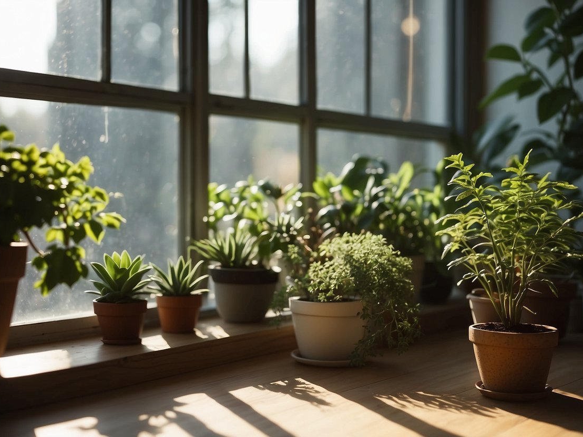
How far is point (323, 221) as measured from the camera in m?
3.07

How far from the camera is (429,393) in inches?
84.6

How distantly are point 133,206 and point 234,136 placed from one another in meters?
0.63

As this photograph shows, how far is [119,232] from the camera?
2722 mm

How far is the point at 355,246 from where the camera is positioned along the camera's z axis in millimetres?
2427

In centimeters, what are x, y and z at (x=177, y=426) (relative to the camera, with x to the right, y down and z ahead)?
(-32, 58, 178)

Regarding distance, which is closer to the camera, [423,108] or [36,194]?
[36,194]

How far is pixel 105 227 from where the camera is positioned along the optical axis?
2674mm

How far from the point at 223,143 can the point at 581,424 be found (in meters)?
1.95

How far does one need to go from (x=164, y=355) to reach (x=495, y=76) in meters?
3.08

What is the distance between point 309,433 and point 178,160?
158 centimetres

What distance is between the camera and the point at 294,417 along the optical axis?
1871mm

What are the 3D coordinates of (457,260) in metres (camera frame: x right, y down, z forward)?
(0.59, 0.15, 2.26)

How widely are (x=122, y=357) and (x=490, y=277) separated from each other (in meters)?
1.68

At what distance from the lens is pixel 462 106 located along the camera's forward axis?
4.24 meters

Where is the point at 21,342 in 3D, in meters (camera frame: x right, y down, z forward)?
(-1.00, 0.46, 2.36)

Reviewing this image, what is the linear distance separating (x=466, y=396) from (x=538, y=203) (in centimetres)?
70

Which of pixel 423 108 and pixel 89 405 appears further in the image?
pixel 423 108

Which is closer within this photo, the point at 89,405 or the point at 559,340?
the point at 89,405

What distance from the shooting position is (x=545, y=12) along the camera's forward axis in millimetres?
3631

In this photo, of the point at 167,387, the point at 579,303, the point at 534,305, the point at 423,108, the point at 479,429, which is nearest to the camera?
the point at 479,429

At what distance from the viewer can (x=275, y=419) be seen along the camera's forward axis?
1.85 metres

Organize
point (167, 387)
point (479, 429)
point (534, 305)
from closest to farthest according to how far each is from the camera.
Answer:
point (479, 429)
point (167, 387)
point (534, 305)
